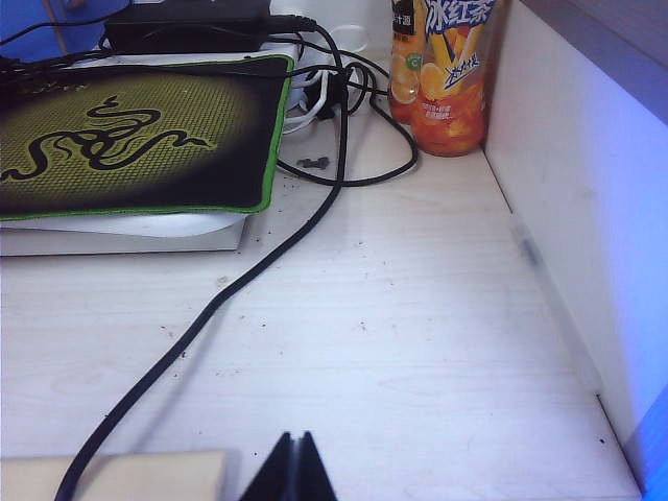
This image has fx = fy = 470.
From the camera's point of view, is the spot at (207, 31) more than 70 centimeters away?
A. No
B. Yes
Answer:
A
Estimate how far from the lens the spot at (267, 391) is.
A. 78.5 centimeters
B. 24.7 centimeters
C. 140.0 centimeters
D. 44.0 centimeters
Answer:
B
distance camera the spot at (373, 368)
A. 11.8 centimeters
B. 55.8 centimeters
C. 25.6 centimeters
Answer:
C
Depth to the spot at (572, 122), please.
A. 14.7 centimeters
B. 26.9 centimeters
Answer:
B
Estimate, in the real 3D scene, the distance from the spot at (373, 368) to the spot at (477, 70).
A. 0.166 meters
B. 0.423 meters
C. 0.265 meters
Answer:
C
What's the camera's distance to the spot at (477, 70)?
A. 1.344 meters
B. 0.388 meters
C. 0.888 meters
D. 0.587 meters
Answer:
B
